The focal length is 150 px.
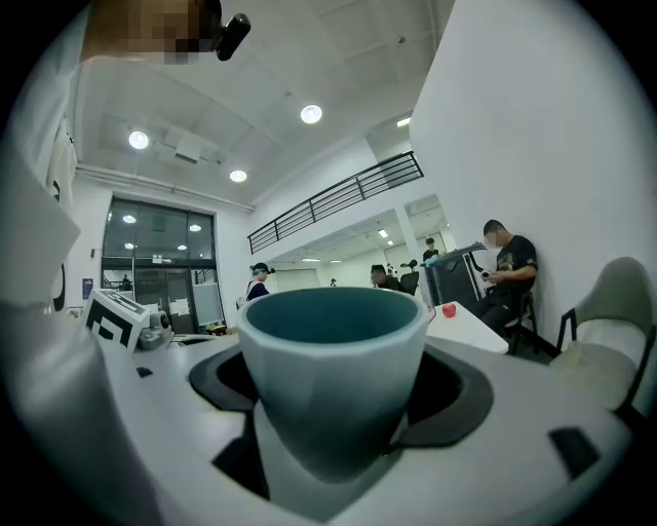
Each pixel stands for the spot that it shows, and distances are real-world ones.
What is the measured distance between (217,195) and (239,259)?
8.417 ft

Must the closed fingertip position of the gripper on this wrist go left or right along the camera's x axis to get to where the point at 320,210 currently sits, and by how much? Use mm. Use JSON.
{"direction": "left", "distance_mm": 323}

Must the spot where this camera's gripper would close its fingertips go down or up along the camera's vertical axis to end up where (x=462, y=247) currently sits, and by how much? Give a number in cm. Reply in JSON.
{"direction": "up", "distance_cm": 27.2}

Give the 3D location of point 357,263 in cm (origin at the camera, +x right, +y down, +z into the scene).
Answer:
(126.2, 18.8, 759.7)

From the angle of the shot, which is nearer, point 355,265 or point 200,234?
point 200,234

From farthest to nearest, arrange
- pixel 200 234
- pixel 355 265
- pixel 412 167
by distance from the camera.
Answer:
pixel 355 265 > pixel 200 234 > pixel 412 167

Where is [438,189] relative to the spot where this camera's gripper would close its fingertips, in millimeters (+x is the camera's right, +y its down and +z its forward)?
(2037, -1391, 2360)

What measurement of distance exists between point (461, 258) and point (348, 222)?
2.726 metres

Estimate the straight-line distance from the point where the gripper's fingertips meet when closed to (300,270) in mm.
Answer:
8087

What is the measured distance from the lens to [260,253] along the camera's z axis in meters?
5.388

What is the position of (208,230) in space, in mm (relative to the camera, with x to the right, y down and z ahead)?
(-4585, -1081, 4819)

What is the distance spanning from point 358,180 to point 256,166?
3.610 metres

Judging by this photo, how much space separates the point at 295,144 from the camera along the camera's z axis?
410.0cm

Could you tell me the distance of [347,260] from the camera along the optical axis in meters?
7.851

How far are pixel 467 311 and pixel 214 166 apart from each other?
21.923 feet

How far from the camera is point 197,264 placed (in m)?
4.145

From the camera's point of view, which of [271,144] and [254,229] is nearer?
[271,144]

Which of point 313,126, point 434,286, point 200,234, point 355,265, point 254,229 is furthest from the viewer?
point 355,265

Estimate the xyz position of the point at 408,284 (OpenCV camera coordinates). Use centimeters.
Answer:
(119.7, 38.5, 229.2)

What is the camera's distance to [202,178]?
4.126 m

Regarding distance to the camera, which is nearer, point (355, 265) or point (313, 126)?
point (313, 126)

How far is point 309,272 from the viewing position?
8454 millimetres

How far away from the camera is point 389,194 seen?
3272mm

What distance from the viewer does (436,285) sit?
171.9 centimetres

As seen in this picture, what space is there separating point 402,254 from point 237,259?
6.987 m

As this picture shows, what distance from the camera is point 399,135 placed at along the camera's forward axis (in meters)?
4.176

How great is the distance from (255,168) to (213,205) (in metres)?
2.107
